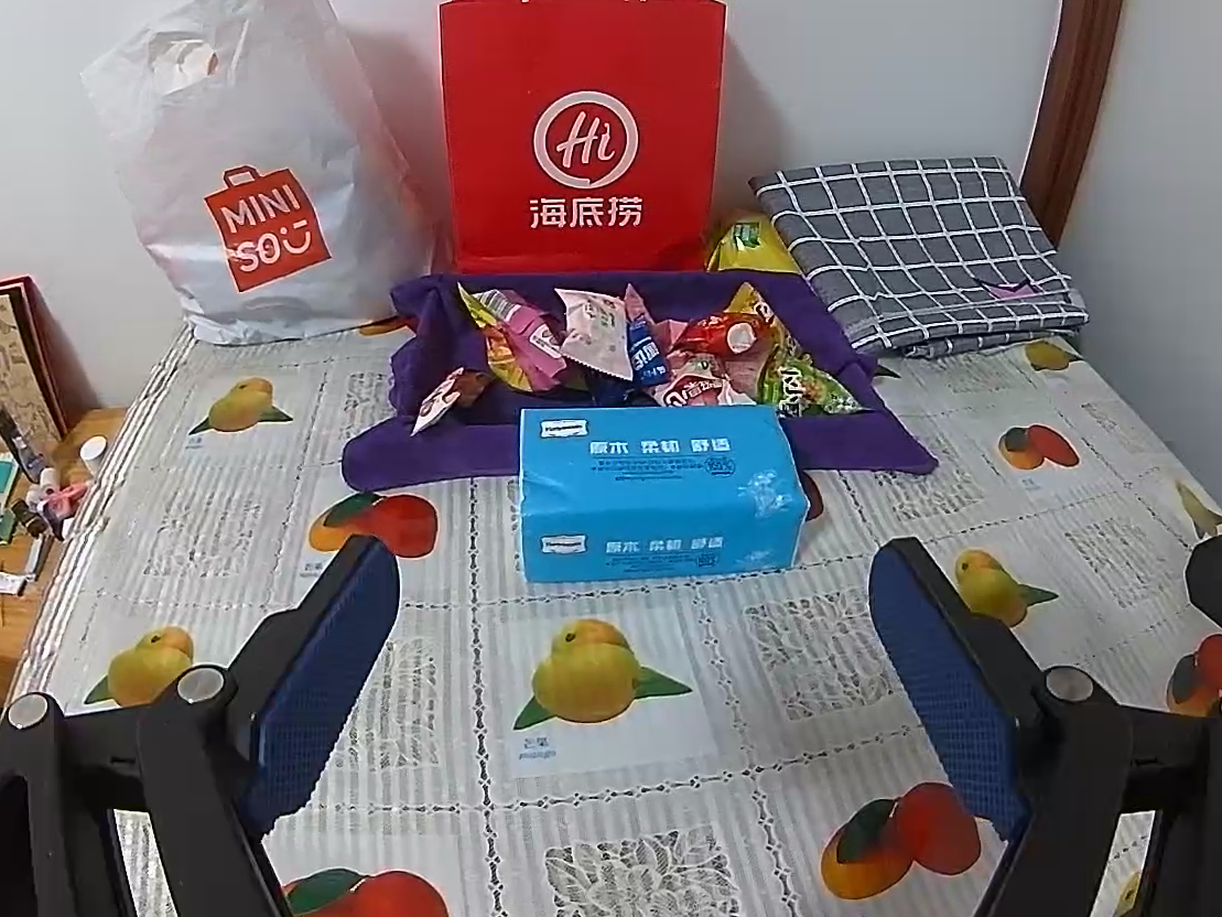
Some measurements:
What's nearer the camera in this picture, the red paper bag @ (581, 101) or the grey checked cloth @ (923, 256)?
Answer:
red paper bag
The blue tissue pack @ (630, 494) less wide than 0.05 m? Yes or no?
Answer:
no
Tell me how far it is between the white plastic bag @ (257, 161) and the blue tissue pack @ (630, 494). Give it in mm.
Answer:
368
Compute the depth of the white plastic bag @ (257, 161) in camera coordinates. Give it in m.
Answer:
0.438
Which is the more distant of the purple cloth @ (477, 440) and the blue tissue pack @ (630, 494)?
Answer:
purple cloth
